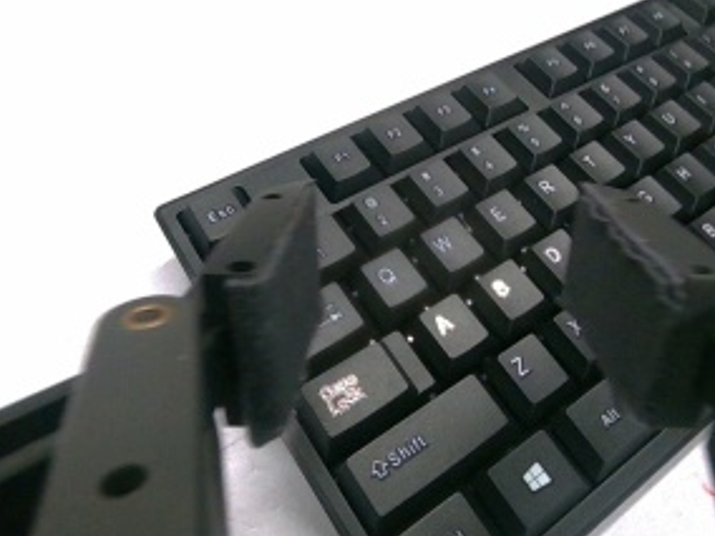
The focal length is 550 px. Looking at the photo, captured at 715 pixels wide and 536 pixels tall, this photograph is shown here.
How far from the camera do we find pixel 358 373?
0.414ft

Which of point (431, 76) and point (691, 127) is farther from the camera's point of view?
point (431, 76)

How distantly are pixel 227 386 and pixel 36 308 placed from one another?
0.102 m

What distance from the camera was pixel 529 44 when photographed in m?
0.224

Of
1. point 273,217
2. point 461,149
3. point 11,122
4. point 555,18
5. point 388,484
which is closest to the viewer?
point 273,217

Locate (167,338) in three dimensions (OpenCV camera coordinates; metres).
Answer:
(-0.024, 0.009, 0.073)

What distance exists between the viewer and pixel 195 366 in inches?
2.67

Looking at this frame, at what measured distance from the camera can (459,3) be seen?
0.780ft

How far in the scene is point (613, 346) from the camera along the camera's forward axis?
0.274 ft

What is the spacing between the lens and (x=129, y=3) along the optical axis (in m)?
0.228

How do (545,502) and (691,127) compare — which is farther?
(691,127)

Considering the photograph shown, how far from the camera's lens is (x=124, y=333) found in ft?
0.243

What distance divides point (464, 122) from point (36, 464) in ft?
0.458

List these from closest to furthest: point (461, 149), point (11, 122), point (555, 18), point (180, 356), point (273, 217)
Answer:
point (180, 356) < point (273, 217) < point (461, 149) < point (11, 122) < point (555, 18)

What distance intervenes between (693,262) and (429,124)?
0.108 metres

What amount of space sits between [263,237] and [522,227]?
0.085 meters

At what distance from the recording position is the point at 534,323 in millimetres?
138

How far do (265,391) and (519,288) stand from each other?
8.0 cm

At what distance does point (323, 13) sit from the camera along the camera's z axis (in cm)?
23.0

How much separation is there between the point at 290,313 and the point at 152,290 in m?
0.087

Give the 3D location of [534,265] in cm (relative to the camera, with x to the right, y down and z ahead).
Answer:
(4.8, -0.1, 14.3)

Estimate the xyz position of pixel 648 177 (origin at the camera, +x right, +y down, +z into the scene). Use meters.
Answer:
(0.088, -0.027, 0.157)
